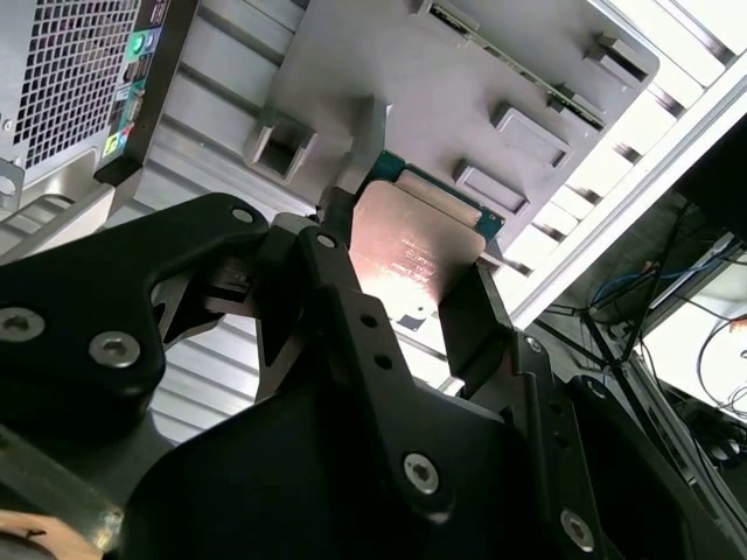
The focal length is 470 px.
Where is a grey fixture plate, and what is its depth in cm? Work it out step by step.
Location: (356, 49)
Opposite edges: (284, 62), (598, 138)
Apparent size = sqrt((598 - 284)**2 + (138 - 62)**2) = 323 px
True size ~ 22.5 cm
Distance from the camera = focal length * true size / apparent size = 470 * 22.5 / 323 = 32.7 cm
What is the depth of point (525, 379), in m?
0.099
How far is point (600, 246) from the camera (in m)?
0.382
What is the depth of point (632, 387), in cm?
107.5
